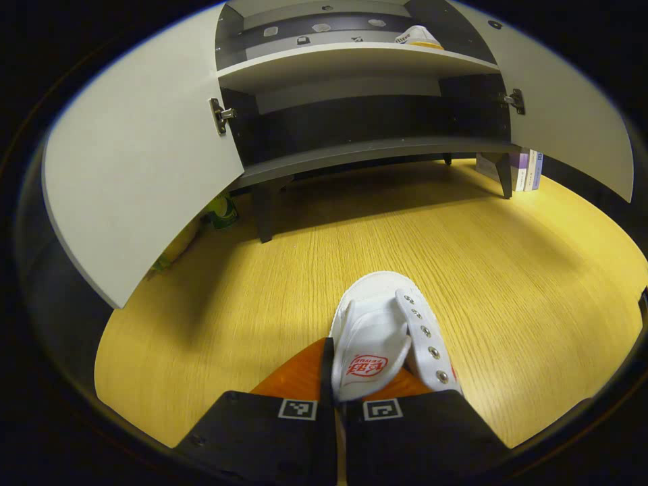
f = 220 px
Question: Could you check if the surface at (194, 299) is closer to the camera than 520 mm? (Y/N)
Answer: Y

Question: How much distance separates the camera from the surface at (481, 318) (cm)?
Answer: 15.0

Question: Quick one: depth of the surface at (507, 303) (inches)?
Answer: 5.9

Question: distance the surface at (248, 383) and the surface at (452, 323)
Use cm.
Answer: 19.7

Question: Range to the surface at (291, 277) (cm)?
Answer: 25.9

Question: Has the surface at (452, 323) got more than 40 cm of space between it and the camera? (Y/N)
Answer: N

